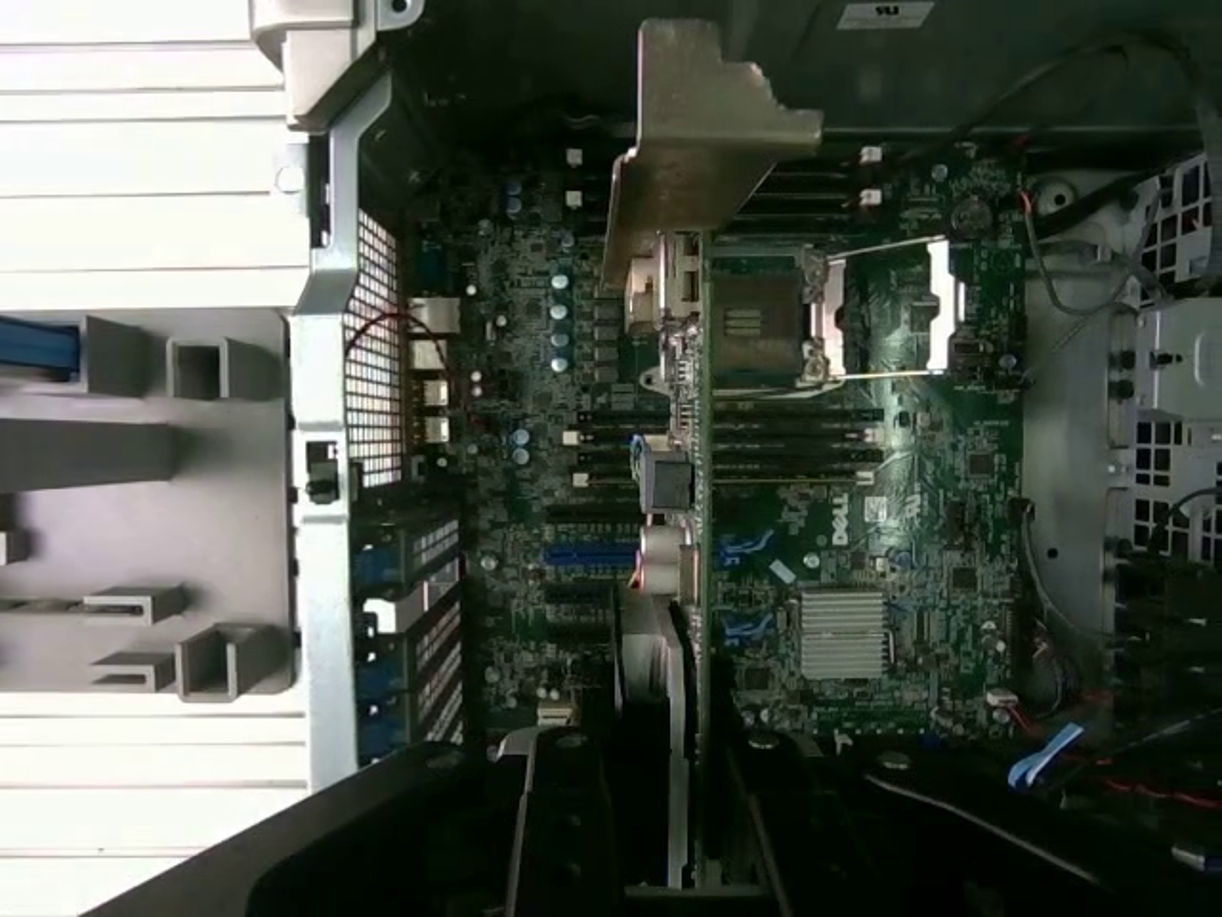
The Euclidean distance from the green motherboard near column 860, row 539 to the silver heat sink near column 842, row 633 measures five centimetres.
